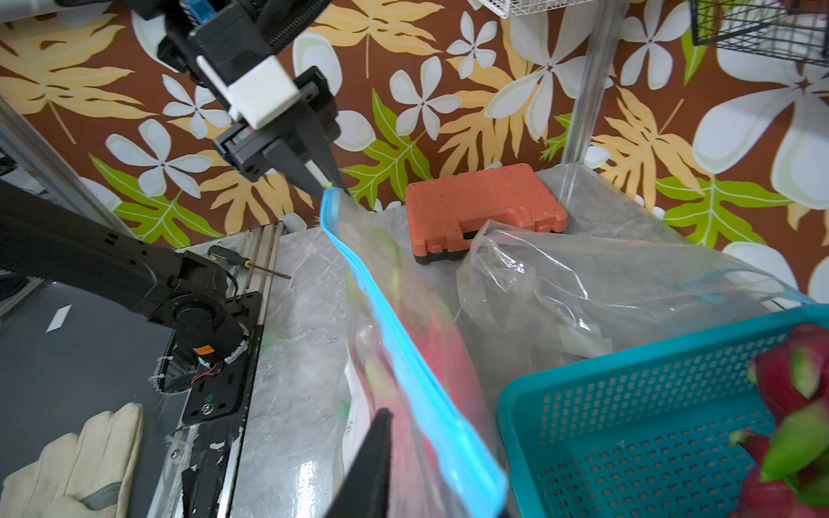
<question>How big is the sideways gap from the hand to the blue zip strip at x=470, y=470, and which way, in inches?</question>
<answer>right by 0.5 inches</answer>
